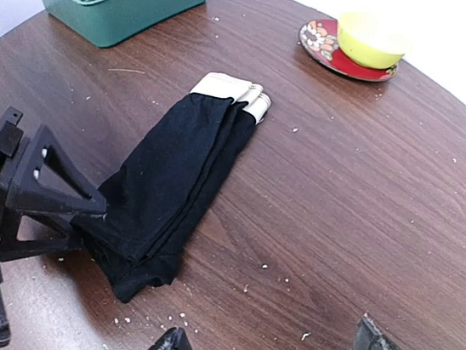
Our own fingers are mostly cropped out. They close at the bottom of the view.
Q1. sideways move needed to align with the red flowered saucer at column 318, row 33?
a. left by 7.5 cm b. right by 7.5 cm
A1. b

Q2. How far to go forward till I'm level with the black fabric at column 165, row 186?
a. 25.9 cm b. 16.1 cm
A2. b

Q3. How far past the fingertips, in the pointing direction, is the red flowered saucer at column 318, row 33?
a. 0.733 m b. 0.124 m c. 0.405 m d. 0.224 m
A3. c

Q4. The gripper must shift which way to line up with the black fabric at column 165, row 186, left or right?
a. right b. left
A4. b

